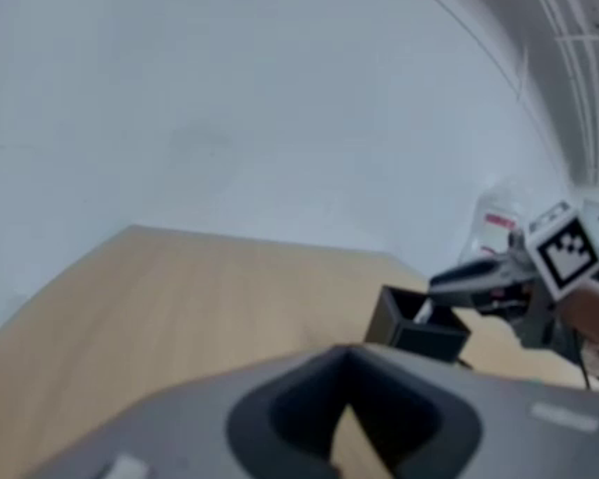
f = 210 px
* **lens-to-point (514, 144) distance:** 39 inches
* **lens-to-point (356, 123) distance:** 28 inches
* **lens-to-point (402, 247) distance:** 37 inches
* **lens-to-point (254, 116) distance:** 24 inches
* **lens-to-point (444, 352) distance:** 7 inches
